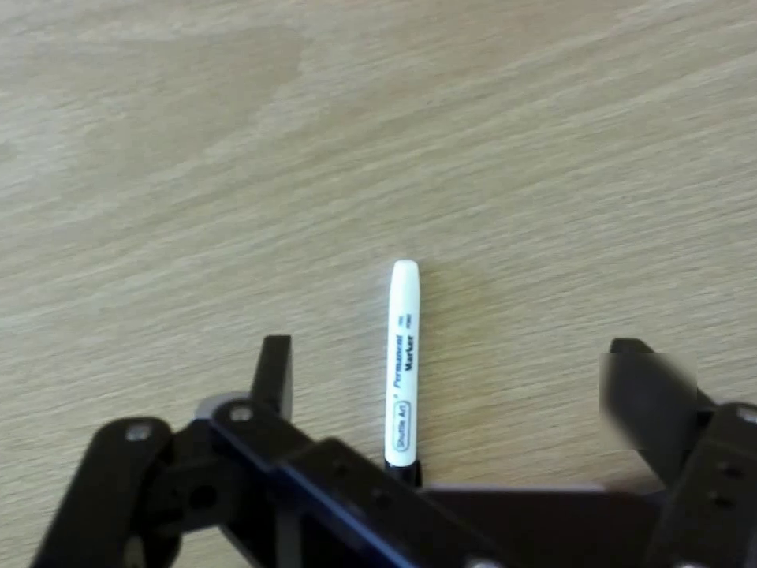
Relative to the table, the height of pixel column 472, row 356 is 0.0 cm.
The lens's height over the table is 20.5 cm.
